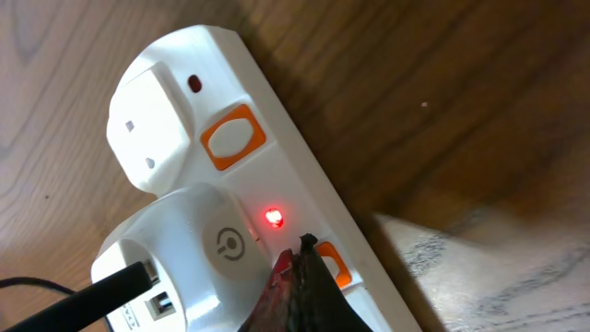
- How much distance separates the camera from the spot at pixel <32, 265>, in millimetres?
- The depth is 323 millimetres.
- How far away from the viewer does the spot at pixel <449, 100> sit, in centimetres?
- 8.7 centimetres, roughly.
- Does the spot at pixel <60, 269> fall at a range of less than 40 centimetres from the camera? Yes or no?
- yes
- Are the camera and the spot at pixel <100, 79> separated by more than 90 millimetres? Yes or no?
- yes
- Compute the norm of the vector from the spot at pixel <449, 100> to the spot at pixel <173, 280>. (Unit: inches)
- Approximately 3.6 inches.
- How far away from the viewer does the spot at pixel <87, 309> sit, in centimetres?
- Roughly 6.9 centimetres from the viewpoint.
